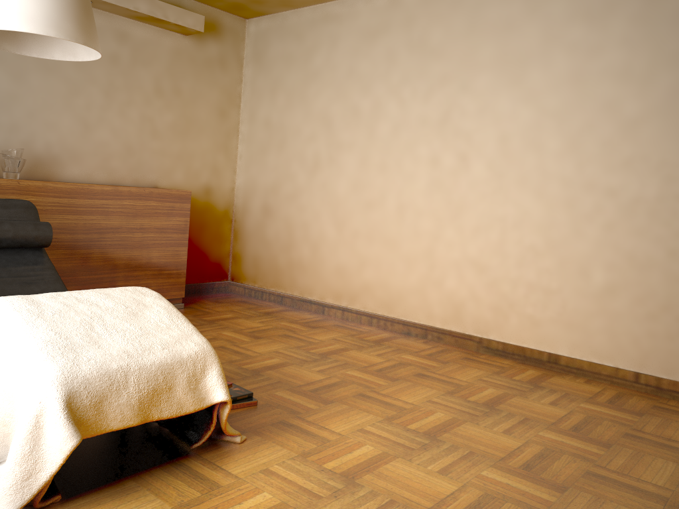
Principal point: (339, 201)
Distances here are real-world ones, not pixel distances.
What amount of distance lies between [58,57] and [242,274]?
10.1 feet

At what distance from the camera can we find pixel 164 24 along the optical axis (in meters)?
4.52

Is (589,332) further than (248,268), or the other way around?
(248,268)

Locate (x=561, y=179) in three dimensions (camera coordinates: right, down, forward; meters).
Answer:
(1.31, -0.13, 3.44)

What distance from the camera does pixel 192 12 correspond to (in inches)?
181

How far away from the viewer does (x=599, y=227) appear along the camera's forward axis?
329 centimetres

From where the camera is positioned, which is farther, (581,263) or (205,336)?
(205,336)

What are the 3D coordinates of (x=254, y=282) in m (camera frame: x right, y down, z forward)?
(-0.74, 0.71, 5.11)

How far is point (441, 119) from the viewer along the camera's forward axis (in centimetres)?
398

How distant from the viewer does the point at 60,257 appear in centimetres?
371

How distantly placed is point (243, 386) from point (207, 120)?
2840mm

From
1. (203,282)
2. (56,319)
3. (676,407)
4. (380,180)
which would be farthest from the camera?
(203,282)

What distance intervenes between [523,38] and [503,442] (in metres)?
2.41

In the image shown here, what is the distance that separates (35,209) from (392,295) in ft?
7.71

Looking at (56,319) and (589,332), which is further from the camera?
(589,332)

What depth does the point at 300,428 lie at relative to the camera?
7.61 feet

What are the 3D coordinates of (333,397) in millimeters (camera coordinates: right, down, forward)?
(-26, 904, 2707)

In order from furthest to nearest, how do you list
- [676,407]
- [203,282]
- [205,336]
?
[203,282], [205,336], [676,407]

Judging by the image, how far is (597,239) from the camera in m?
3.30

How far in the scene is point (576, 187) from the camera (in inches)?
133

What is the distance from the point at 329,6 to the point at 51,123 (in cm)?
225

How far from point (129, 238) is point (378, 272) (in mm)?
1773

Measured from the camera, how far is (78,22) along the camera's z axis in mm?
2117
